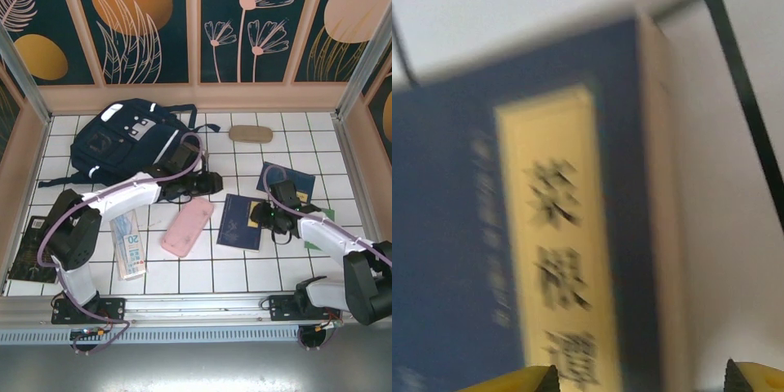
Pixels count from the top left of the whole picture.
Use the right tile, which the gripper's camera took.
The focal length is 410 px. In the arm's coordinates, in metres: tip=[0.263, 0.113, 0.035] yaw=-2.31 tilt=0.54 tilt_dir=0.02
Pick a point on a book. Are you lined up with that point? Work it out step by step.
Book: at (487, 261)
Where the gripper would land: (656, 368)
Error right in the image ~ -0.053 m
Error up in the image ~ 0.025 m
Image right, in the arm's axes = (cos(yaw), sin(yaw)) = (cos(-2.31), sin(-2.31)) = (-0.674, -0.739)
Image up, in the arm's axes = (-sin(yaw), cos(yaw)) = (0.739, -0.674)
Move = error right * image right + error up * image up = -0.053 * (-0.674, -0.739) + 0.025 * (0.739, -0.674) = (0.054, 0.022) m
Goal = tip + move = (0.263, 0.113) + (0.054, 0.022) = (0.317, 0.135) m
Length of the move = sqrt(0.054**2 + 0.022**2) = 0.058 m
Lined up (within 0.02 m)? 0.058 >= 0.02, so no
